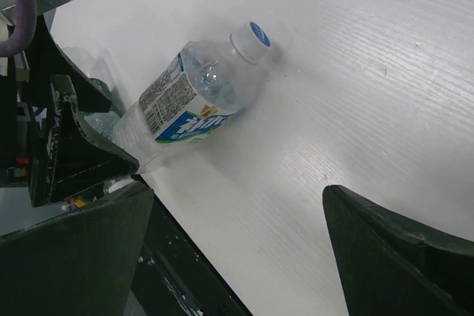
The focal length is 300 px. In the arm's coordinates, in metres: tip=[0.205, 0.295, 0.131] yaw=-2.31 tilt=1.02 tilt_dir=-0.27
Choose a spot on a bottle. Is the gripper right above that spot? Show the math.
Bottle: at (211, 80)
Where the gripper would land: (325, 173)
Gap right in the image ≈ -0.081 m
Gap up in the image ≈ 0.077 m
Image right, in the arm's axes = (cos(yaw), sin(yaw)) = (cos(-2.31), sin(-2.31)) = (-0.674, -0.739)
Image up, in the arm's axes = (-sin(yaw), cos(yaw)) = (0.739, -0.674)
Move = gap right × image right + gap up × image up = -0.081 × (-0.674, -0.739) + 0.077 × (0.739, -0.674) = (0.111, 0.008) m
Goal = tip + move = (0.205, 0.295) + (0.111, 0.008) = (0.316, 0.303) m
Distance to move = √(0.111² + 0.008²) = 0.111 m
Lined up (within 0.02 m)? 0.111 ≥ 0.02, so no
